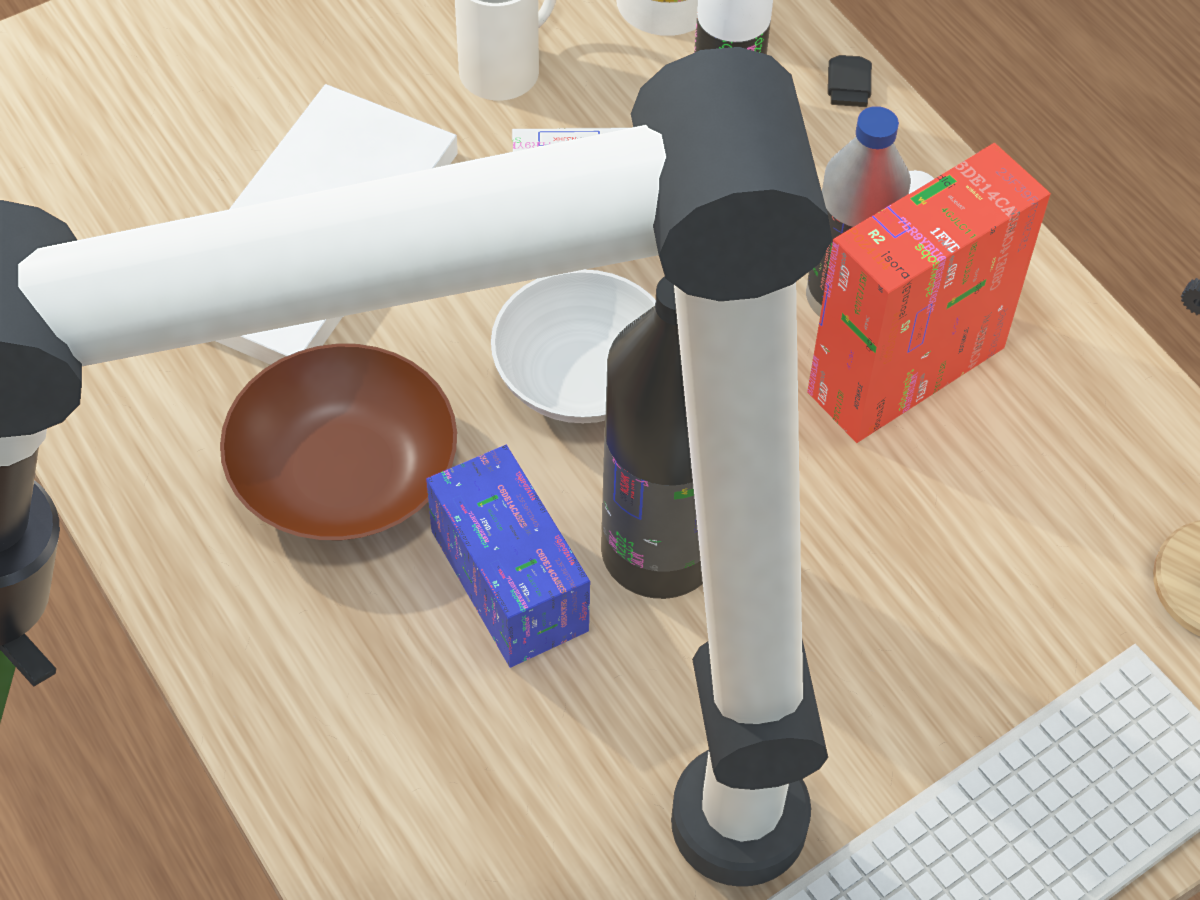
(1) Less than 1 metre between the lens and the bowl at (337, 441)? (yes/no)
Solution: No.
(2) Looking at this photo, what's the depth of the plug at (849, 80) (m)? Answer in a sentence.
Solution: It's 1.82 metres away.
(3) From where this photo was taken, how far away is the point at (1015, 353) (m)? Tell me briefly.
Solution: 1.68 metres.
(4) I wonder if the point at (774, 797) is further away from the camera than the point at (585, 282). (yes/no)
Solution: No.
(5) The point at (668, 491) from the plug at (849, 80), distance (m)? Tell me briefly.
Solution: Best guess: 0.55 metres.
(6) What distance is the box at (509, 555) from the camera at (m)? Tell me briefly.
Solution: Depth: 1.49 metres.
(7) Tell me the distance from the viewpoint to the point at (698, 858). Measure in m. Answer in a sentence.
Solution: Its depth is about 1.42 metres.
